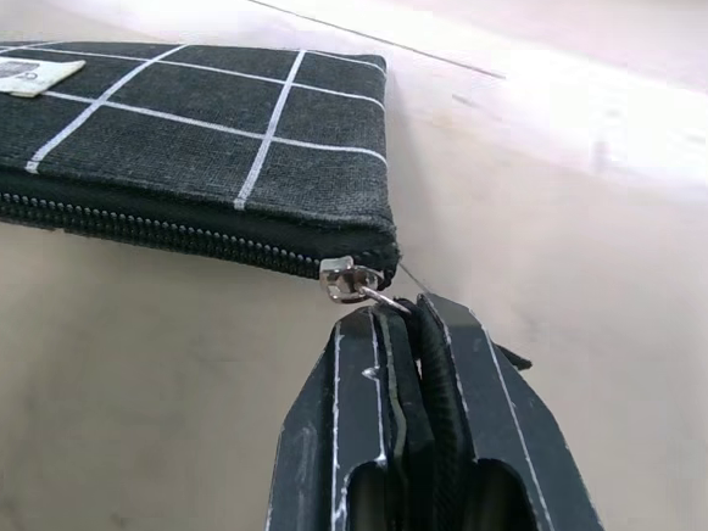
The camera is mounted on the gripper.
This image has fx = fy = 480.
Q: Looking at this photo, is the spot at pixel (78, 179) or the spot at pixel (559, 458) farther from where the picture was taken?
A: the spot at pixel (78, 179)
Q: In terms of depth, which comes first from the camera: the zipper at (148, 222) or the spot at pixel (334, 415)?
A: the spot at pixel (334, 415)
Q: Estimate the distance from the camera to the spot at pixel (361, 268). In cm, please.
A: 9.5 centimeters
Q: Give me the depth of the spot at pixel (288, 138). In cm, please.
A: 12.6 centimeters
